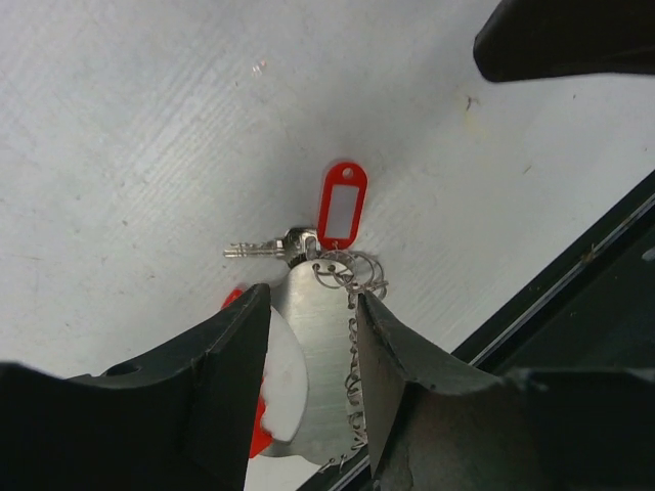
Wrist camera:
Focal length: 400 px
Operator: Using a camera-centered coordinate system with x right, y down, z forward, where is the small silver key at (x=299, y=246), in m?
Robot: -0.014, -0.002, 0.219
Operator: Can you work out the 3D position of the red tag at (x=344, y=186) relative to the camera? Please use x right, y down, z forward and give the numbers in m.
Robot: 0.010, -0.033, 0.209
